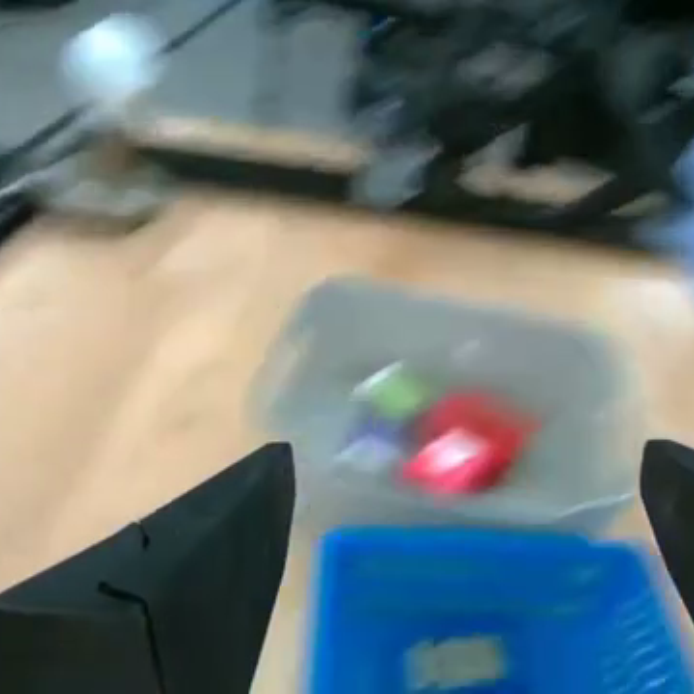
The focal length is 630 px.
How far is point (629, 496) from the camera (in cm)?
29.3
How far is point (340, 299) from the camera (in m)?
0.380
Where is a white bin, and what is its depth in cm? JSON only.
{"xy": [367, 326], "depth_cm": 39.0}
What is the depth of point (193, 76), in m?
3.101
